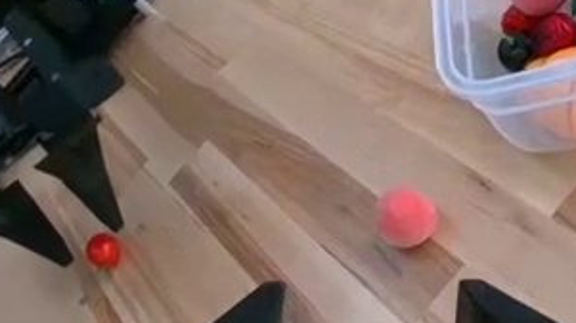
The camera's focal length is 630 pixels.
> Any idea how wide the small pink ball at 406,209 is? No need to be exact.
I'd put it at 30 millimetres.
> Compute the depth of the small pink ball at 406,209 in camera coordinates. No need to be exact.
The small pink ball at 406,209 sits about 328 millimetres away.
